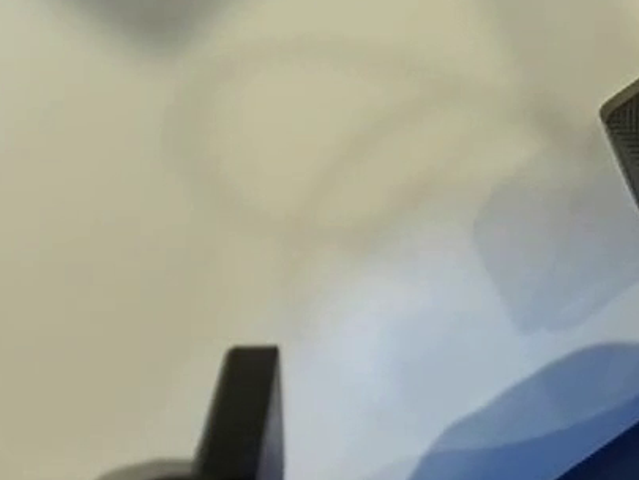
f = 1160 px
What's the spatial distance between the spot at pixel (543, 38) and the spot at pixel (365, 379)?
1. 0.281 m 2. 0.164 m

2

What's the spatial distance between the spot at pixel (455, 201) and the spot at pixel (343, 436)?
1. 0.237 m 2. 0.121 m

2

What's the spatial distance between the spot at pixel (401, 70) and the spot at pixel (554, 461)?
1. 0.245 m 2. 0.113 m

1

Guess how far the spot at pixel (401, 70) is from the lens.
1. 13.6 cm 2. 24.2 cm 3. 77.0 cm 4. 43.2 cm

4

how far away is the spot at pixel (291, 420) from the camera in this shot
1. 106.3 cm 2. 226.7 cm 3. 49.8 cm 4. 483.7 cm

3

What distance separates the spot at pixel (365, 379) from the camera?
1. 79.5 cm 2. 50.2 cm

2

